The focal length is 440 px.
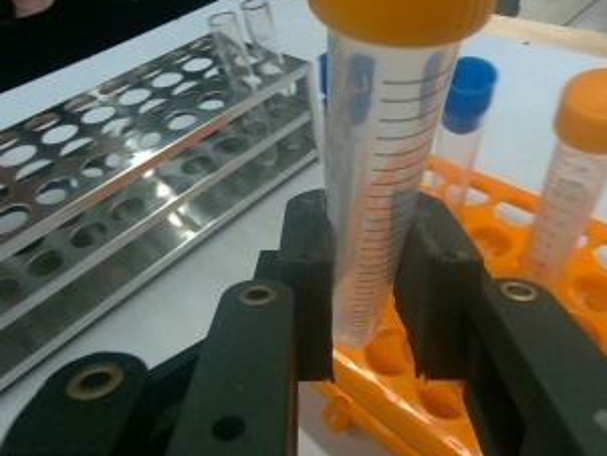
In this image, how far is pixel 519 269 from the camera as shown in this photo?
0.167 metres

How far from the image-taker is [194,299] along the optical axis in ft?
0.798

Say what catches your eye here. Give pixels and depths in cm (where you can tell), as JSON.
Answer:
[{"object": "orange cap", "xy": [404, 11]}, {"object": "steel rack", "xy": [55, 192], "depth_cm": 20.9}]

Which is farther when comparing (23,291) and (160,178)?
(160,178)

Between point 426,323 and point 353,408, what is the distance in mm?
100

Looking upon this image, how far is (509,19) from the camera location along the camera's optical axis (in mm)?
488

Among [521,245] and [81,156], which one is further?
[81,156]

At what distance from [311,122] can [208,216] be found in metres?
0.092

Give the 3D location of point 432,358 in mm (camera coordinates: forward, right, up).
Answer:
(84, 25, -26)

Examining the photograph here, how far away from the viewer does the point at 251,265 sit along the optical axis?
0.255 meters

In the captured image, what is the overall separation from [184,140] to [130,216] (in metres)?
0.051

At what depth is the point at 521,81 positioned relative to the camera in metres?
0.353

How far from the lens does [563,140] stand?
0.111 meters

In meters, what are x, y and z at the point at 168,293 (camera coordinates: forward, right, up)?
(0.249, -0.075, -0.037)

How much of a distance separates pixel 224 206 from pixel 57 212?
96mm

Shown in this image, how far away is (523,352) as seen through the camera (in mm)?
59

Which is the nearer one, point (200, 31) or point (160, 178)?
point (160, 178)

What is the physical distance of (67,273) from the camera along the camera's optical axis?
0.707ft
